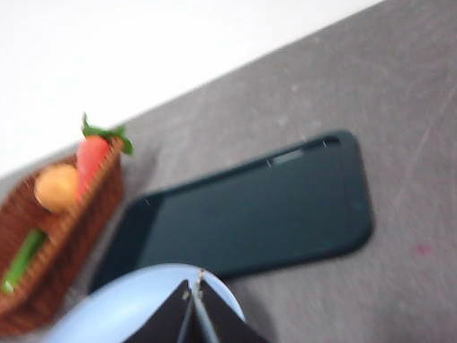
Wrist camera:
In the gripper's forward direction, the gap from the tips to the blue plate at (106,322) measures 17 centimetres.
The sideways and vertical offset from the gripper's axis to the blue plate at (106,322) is 7 centimetres left and 14 centimetres down.
